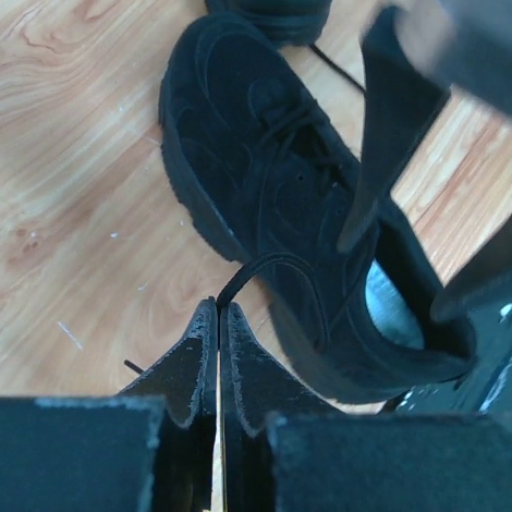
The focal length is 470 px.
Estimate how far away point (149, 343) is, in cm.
31.8
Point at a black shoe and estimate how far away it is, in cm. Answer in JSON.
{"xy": [258, 158], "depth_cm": 27.9}
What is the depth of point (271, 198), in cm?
27.8
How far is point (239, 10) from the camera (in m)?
0.326
